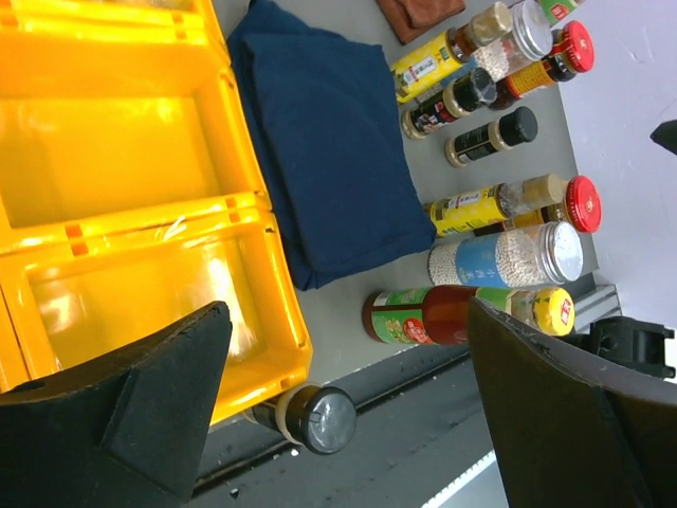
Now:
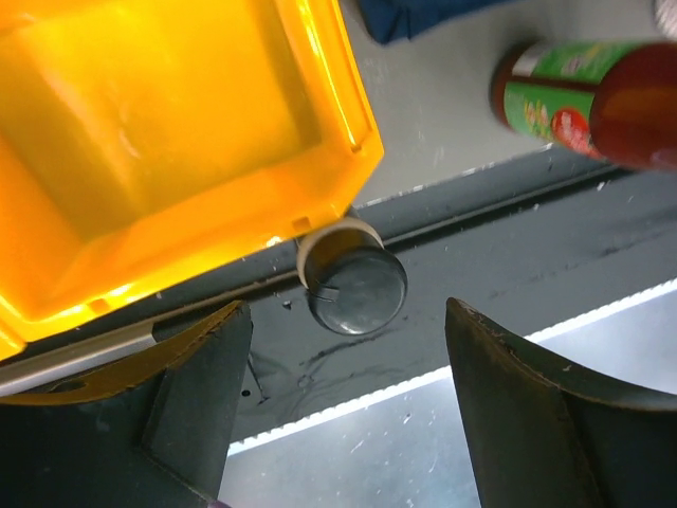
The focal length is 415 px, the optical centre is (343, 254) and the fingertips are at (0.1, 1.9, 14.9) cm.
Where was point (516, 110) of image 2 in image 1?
[381, 325]
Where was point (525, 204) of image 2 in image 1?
[394, 393]
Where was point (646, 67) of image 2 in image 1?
[439, 294]
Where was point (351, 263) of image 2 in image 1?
[325, 396]
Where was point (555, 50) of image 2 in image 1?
[394, 293]
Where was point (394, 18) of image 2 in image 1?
[309, 276]
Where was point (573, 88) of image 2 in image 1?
[409, 308]
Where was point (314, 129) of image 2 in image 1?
[264, 340]
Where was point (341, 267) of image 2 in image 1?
[319, 399]
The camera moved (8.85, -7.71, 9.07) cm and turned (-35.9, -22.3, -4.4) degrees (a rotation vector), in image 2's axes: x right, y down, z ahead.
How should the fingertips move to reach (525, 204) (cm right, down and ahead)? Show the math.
Same point in image 1: (394, 393)
Lens distortion: small
Without the rotation = (394, 393) rotated by (35.9, 22.3, 4.4) degrees = (578, 132)
Disparity in y = 132 - 204 = -72 px
Pixels from centre = 132 - 254 = -122 px
Depth = (focal length × move down - pixels from centre × move ahead) / disparity = (415 × (-7.71) - (-122) × 9.07) / (-72) = (-3199.65 - (-1106.54)) / (-72) = -2093.11 / (-72) = 29.1 cm
Right of the camera = (x - centre x) × depth / focal length = (525 - 343) × 29.1 / 415 = 12.8 cm
Down from the camera = (y - centre y) × depth / focal length = (204 - 254) × 29.1 / 415 = -3.5 cm
From the fingertips = (right, down, depth) - fingertips = (12.8, -3.5, 29.1) - (0.1, 1.9, 14.9) = (12.7, -5.4, 14.2) cm
Between the fingers? no
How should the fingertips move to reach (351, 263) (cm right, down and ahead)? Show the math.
Same point in image 1: (325, 396)
Lens distortion: small
Without the rotation = (325, 396) rotated by (35.9, 22.3, 4.4) degrees = (497, 129)
Disparity in x = 497 - 351 = 146 px
Pixels from centre = 497 - 343 = 154 px
Depth = (focal length × move right - pixels from centre × move ahead) / disparity = (415 × 8.85 - 154 × 9.07) / 146 = (3672.75 - 1396.78) / 146 = 2275.97 / 146 = 15.6 cm
Right of the camera = (x - centre x) × depth / focal length = (351 - 343) × 15.6 / 415 = 0.3 cm
Down from the camera = (y - centre y) × depth / focal length = (263 - 254) × 15.6 / 415 = 0.3 cm
From the fingertips = (right, down, depth) - fingertips = (0.3, 0.3, 15.6) - (0.1, 1.9, 14.9) = (0.2, -1.6, 0.7) cm
Between the fingers? no
